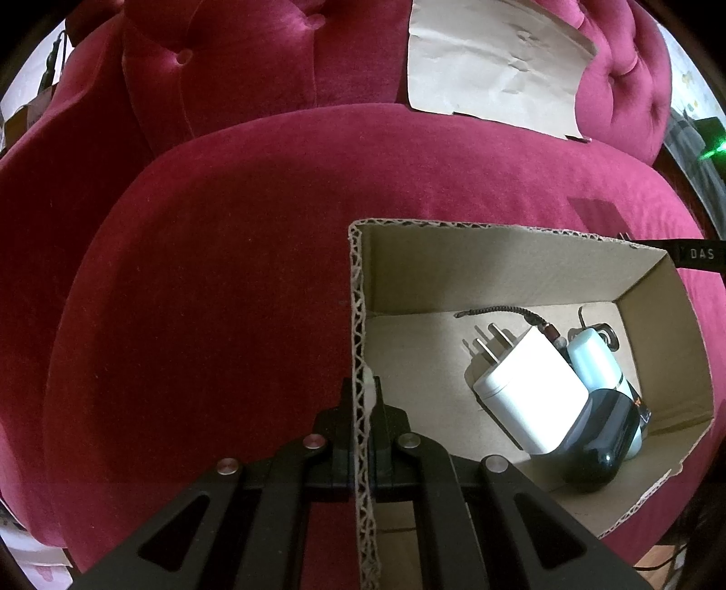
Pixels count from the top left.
Question: Please determine how far apart the spot at <506, 140> and the large white plug adapter at <528, 390> are. (Unit: cm) Round it.
Answer: approx. 28 cm

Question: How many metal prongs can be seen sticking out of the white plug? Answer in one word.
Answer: Two

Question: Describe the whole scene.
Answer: A dark gripper reaches in from the bottom of the view, over a deep red, velvet-like seat with a buttoned back. An open box on the right of the seat holds several small objects, and a creased sheet of pale paper lies against the seat's back.

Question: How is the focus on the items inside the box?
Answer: Fairly sharp and clear

